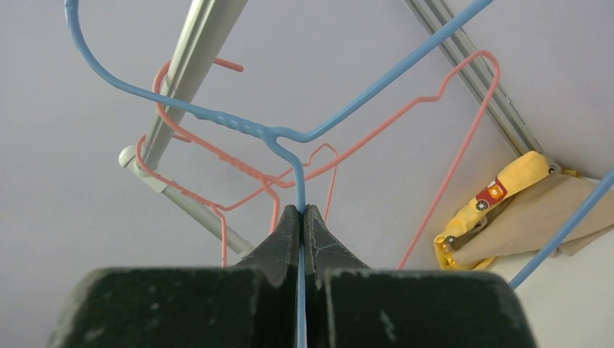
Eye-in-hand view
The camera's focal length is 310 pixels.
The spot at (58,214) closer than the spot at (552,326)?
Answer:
Nope
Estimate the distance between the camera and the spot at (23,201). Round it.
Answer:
The camera is 49 centimeters from the spot at (23,201).
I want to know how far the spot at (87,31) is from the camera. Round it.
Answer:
I'd estimate 45 centimeters.
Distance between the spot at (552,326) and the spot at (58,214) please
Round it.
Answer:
It comes to 76 centimeters.
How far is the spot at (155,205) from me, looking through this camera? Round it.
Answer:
It's about 52 centimeters away.
